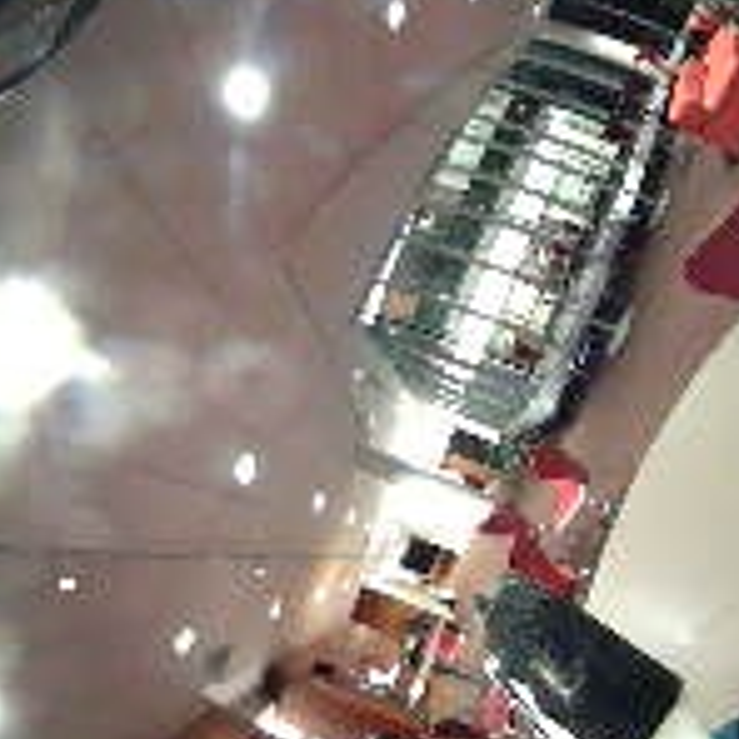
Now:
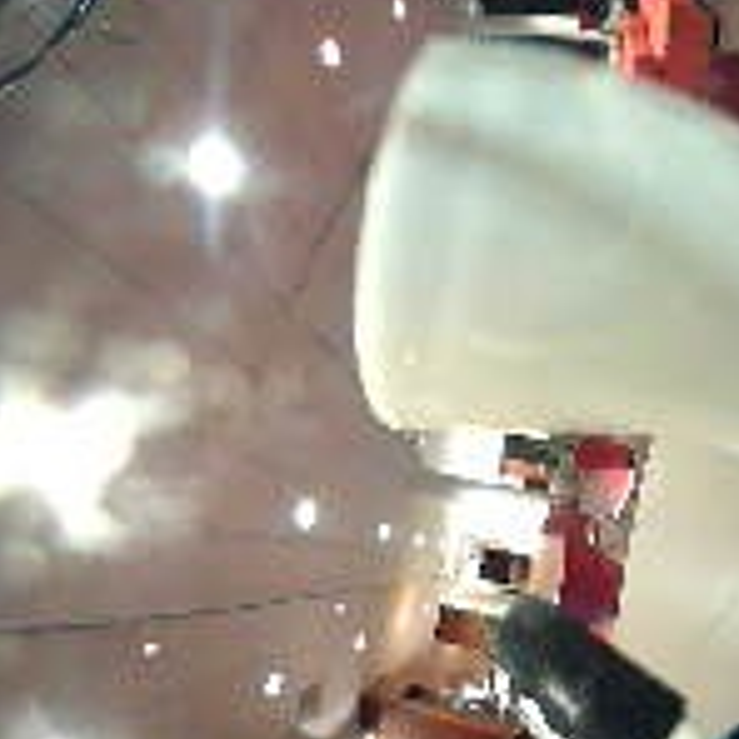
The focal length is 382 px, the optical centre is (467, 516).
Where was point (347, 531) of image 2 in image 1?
[283, 496]
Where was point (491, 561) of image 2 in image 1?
[416, 551]
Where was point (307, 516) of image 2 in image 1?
[247, 474]
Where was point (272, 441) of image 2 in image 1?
[227, 387]
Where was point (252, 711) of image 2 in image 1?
[157, 665]
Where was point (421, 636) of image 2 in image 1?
[337, 614]
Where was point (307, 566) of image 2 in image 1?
[237, 525]
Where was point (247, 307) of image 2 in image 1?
[236, 243]
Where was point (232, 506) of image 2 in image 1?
[173, 447]
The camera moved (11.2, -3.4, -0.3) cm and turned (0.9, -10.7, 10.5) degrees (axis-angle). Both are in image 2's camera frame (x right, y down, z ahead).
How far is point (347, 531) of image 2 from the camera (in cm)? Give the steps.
In image 1: (283, 496)
Lens distortion: too large to triangulate
Depth ≈ 421.8 cm
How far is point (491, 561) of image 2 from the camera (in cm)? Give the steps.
In image 1: (416, 551)
Lens distortion: small
With the camera's turn undone = (416, 551) rotated by (-0.9, 10.7, -10.5) degrees = (495, 559)
Disparity in x = 495 − 491 = 4 px, too small to triangulate
Depth ≈ 591.8 cm
